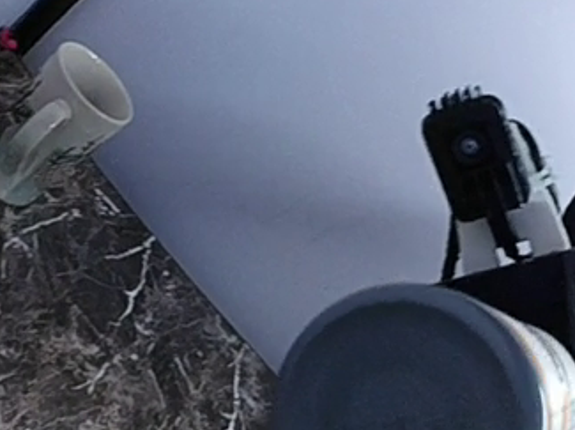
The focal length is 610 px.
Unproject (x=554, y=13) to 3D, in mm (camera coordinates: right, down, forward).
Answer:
(323, -247, 664)

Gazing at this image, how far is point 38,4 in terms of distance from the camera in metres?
0.716

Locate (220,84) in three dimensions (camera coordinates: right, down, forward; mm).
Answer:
(-86, -162, 747)

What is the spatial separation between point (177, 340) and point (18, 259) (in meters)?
0.205

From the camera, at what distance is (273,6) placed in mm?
711

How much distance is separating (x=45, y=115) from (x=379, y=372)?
1.350 feet

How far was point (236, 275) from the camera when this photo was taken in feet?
2.688

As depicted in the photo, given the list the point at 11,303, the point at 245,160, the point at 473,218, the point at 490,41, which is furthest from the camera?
the point at 245,160

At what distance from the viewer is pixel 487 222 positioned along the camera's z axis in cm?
25.7

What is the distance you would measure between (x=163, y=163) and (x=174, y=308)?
0.682 feet

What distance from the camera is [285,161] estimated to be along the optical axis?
0.765m

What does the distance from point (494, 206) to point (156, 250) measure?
0.534 metres

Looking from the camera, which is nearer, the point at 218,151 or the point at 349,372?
the point at 349,372

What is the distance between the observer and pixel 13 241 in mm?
508

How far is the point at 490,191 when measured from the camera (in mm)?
246

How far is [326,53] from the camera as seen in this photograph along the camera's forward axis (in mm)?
720

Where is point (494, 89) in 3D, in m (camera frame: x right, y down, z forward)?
(0.251, -0.153, 0.700)

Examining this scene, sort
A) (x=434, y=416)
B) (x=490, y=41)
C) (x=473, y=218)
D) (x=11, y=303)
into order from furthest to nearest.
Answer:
(x=490, y=41) > (x=11, y=303) > (x=473, y=218) > (x=434, y=416)

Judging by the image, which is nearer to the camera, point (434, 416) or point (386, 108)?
point (434, 416)

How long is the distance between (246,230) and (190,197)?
8.7 centimetres

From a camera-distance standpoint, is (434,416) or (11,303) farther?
(11,303)

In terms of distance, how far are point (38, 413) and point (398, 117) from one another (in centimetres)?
52.4

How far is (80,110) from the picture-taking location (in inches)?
18.63
